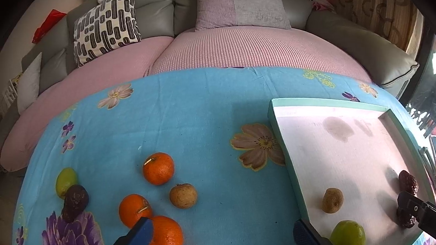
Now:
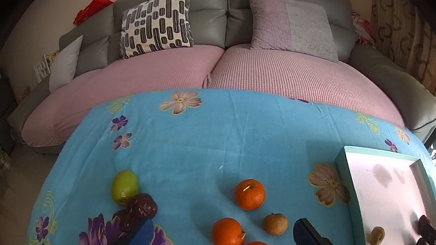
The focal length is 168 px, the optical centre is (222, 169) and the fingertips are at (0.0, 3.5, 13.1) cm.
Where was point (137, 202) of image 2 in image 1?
[69, 192]
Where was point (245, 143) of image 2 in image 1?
[165, 119]
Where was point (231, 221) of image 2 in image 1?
[133, 196]
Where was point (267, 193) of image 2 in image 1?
[181, 165]
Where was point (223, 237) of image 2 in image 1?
[125, 213]
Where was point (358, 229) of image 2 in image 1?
[297, 192]
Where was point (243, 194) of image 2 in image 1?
[146, 168]
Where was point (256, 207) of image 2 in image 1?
[165, 181]
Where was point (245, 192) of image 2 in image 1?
[147, 166]
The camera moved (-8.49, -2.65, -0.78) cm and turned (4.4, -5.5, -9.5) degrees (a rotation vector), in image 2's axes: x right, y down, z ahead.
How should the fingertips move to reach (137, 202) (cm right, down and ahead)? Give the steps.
In image 1: (69, 192)
Lens distortion: too large to triangulate
Estimated depth ≈ 16.8 cm
Right of the camera ≈ -9.5 cm
Down from the camera ≈ 3.7 cm
Offset = (right, down, depth) − fingertips = (-9.5, 3.7, 16.8) − (0.0, 3.5, 13.1) = (-9.5, 0.2, 3.7) cm
Between the fingers? no
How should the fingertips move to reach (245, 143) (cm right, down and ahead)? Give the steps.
In image 1: (165, 119)
Lens distortion: too large to triangulate
Estimated depth ≈ 24.9 cm
Right of the camera = (x − centre x) × depth / focal length = (245 − 222) × 24.9 / 168 = 3.4 cm
Down from the camera = (y − centre y) × depth / focal length = (143 − 169) × 24.9 / 168 = -3.9 cm
Offset = (right, down, depth) − fingertips = (3.4, -3.9, 24.9) − (0.0, 3.5, 13.1) = (3.4, -7.4, 11.8) cm
Between the fingers? no
